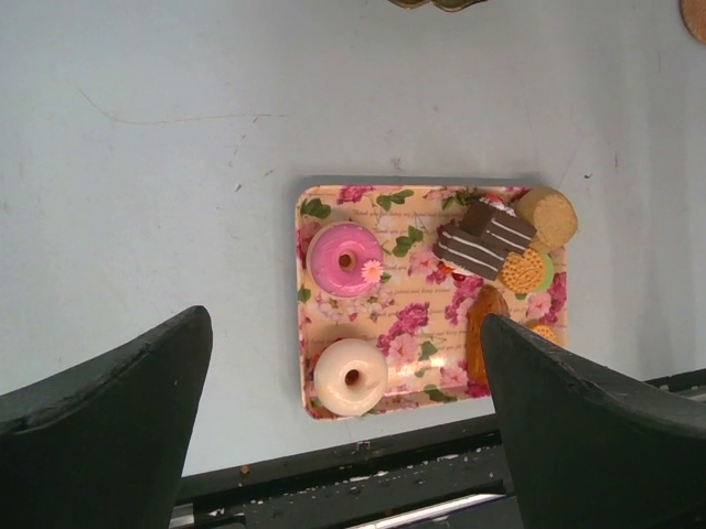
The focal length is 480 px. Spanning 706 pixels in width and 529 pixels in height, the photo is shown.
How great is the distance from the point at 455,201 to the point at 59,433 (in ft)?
1.45

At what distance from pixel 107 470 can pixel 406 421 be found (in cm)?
41.8

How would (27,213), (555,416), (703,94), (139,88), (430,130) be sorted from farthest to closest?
(703,94) > (430,130) > (139,88) > (27,213) > (555,416)

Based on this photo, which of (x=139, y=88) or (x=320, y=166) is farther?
(x=320, y=166)

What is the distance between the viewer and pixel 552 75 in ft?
1.70

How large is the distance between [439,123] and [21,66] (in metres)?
0.36

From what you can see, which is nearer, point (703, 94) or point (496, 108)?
point (496, 108)

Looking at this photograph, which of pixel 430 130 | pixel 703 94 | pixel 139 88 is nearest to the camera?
pixel 139 88

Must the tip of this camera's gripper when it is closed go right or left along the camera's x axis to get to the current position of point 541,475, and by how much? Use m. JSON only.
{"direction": "right", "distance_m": 0.045}

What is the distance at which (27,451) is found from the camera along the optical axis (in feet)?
0.21

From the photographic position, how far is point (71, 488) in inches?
2.90

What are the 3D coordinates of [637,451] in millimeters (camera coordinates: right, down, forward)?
(42, 28, 70)

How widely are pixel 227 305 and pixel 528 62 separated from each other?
0.40 meters

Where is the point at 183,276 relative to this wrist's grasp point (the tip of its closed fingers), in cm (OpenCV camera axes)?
(-13.9, -0.8, 24.9)

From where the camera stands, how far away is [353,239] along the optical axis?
0.41 metres

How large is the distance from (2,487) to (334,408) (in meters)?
0.37

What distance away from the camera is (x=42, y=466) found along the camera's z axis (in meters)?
0.07

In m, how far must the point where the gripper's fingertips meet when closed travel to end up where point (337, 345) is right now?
0.28

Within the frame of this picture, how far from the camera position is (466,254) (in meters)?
0.45

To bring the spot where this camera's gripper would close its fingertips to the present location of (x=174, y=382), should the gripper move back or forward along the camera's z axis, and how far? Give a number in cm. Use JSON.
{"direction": "back", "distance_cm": 3.2}

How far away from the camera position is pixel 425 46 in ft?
1.53

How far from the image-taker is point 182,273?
39.9cm

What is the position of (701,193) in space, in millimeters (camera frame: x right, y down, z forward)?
(441, -90, 599)

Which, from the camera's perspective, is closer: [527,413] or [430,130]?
[527,413]

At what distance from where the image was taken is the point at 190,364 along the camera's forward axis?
128mm

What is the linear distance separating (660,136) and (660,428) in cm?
63.1

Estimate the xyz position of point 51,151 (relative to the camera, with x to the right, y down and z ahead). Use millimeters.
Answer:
(-235, -88, 365)
